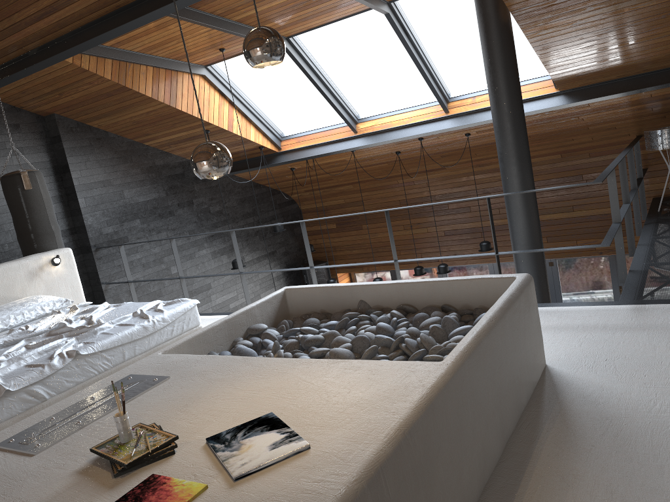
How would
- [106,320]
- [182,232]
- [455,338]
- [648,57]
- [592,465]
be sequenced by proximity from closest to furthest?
[592,465] < [455,338] < [106,320] < [648,57] < [182,232]

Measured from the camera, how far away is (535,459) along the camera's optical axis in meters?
2.57

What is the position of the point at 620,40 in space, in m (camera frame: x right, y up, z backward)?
(2.62, 1.92, -5.32)

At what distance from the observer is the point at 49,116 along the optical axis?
7.14 meters

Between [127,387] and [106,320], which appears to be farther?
[106,320]

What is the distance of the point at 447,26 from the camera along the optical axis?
620cm

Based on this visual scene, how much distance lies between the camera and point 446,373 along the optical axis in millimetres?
2262

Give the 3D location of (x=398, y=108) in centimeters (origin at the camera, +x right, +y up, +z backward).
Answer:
(82, 183, -751)

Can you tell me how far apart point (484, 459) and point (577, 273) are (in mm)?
7654

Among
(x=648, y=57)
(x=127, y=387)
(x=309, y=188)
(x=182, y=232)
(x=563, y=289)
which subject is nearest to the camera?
(x=127, y=387)

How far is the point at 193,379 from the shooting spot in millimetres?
2754

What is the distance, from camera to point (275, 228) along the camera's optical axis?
8.42m

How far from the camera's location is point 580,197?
28.3ft

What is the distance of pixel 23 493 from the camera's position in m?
1.96

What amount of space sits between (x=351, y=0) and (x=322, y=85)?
62.0 inches

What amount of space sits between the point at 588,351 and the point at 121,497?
285cm

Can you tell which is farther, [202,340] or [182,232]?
[182,232]

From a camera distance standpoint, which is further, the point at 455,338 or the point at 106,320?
the point at 106,320

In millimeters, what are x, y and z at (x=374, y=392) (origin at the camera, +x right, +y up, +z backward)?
(150, -541, -2197)

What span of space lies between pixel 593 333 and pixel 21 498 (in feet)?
11.0

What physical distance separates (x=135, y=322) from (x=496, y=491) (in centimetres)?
263

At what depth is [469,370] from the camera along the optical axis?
2.42m

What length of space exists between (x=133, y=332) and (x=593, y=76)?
5.14 metres
